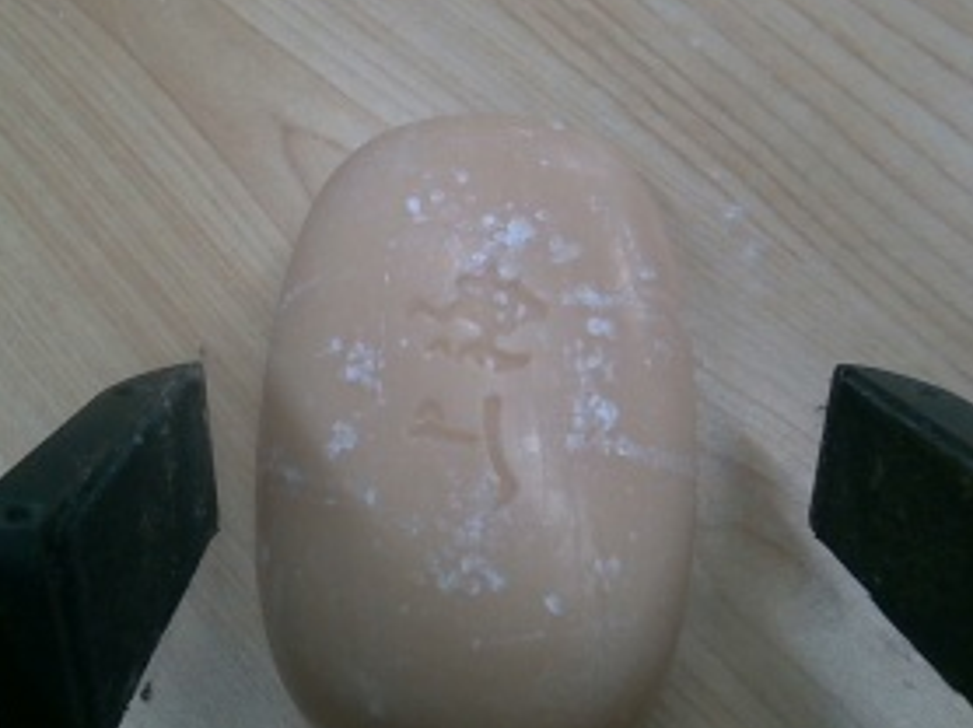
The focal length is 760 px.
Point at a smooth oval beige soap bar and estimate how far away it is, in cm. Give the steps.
Pixel: (477, 439)
Edges: (260, 438), (690, 456)
Size in the image = √((690 - 260)² + (456 - 438)²) = 430 px
Physical size ≈ 5.4 cm
Depth = focal length × physical size / size in the image = 760 × 5.4 / 430 = 9.5 cm
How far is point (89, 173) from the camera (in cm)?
13.9
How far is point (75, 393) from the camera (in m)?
0.13
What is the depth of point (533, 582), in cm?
8.6
